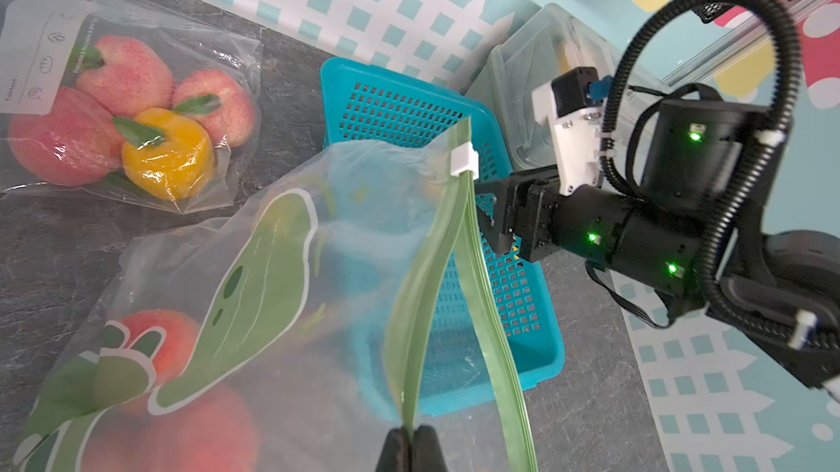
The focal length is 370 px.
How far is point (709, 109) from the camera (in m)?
0.193
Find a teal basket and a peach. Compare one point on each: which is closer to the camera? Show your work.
Teal basket: at (380, 105), depth: about 46.0 cm
Peach: at (131, 82), depth: about 32.3 cm
Depths: 32.3 < 46.0
Answer: peach
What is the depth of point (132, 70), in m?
0.325
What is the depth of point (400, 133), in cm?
50.7
